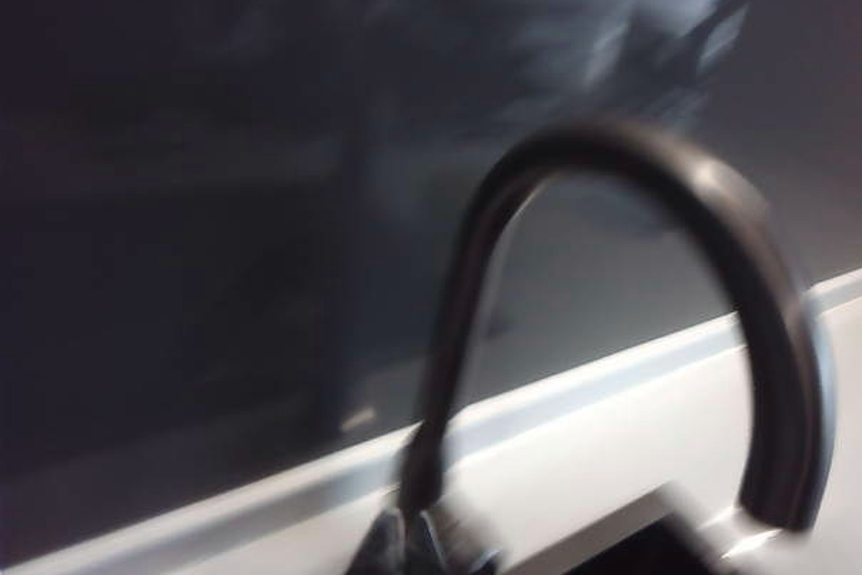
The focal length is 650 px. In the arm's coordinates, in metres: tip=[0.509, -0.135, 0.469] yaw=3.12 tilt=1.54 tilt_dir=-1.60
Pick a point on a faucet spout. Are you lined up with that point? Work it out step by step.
Faucet spout: at (692, 184)
Where the gripper would land if it went straight down: below the image
Gap right in the image ≈ 0.073 m
Gap up in the image ≈ 0.121 m
Image right, in the arm's axes = (cos(yaw), sin(yaw)) = (cos(3.12), sin(3.12)) = (-1.000, 0.022)
Image up, in the arm's axes = (-sin(yaw), cos(yaw)) = (-0.022, -1.000)
Move = gap right * image right + gap up * image up = 0.073 * (-1.000, 0.022) + 0.121 * (-0.022, -1.000) = (-0.076, -0.119) m
New position = tip + move = (0.509, -0.135) + (-0.076, -0.119) = (0.433, -0.254) m
Length of the move = sqrt((-0.076)^2 + (-0.119)^2) = 0.141 m
Lined up (within 0.02 m)? 0.141 >= 0.02, so no
